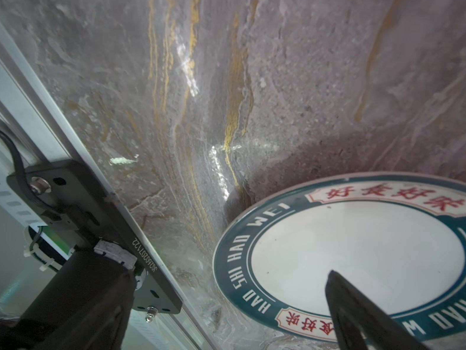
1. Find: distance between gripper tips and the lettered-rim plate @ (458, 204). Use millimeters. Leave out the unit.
116
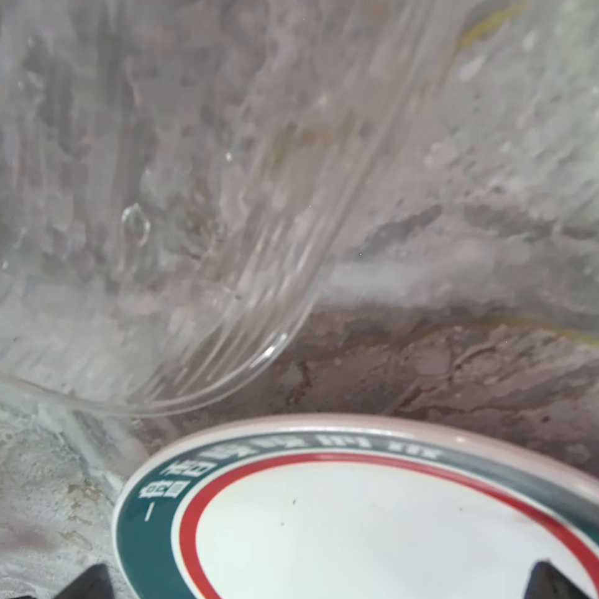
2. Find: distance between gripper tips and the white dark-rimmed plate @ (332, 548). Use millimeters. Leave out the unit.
42
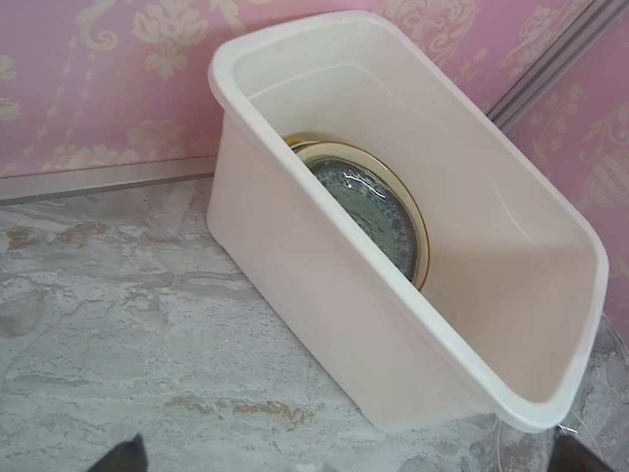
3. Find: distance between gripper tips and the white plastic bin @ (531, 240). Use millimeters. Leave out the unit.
379
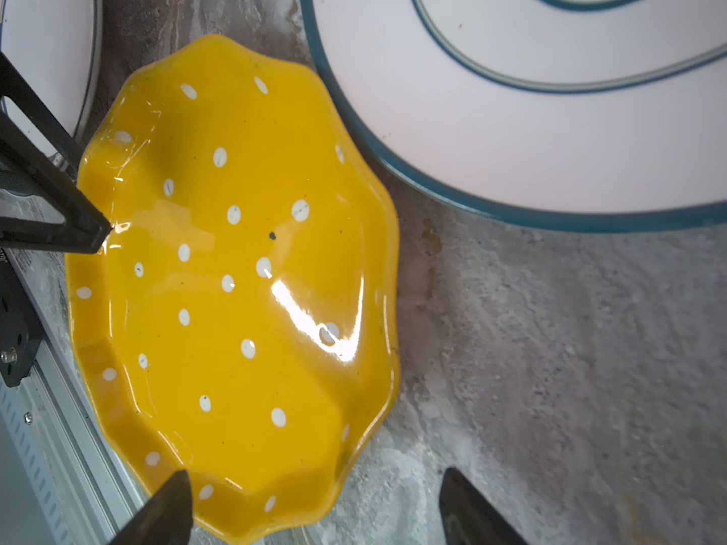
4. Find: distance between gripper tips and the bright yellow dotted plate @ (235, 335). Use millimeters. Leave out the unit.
78
